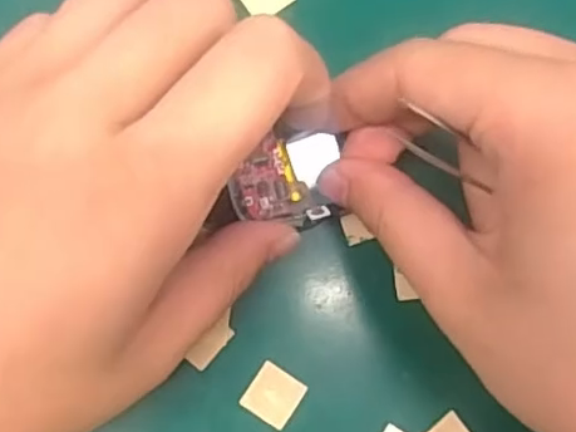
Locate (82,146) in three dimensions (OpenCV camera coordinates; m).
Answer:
(-0.043, -0.014, 0.156)

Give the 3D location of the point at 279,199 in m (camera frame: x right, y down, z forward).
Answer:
(-0.003, -0.005, 0.219)

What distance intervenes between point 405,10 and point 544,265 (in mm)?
116

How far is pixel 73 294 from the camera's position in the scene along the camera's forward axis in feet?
0.500

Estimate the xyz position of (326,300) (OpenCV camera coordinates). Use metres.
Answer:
(0.012, 0.026, 0.228)

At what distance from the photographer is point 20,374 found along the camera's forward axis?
15.5 centimetres

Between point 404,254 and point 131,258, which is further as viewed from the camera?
point 404,254

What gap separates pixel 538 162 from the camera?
15.6 cm

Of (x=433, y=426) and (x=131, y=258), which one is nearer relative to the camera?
(x=131, y=258)

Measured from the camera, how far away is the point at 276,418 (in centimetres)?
22.1

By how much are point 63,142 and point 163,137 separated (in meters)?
0.021

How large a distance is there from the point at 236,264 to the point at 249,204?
2.3cm

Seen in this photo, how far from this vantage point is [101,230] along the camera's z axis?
0.501 feet

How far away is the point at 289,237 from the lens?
0.697 ft

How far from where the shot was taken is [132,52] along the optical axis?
0.169 metres

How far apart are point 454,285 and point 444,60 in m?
0.053

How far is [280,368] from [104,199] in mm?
93

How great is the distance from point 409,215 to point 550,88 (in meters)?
0.052

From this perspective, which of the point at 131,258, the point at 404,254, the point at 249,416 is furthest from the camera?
the point at 249,416

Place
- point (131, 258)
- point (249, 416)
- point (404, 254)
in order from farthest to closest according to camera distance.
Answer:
point (249, 416) → point (404, 254) → point (131, 258)

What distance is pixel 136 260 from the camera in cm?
15.6

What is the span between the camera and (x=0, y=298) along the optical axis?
15.2cm
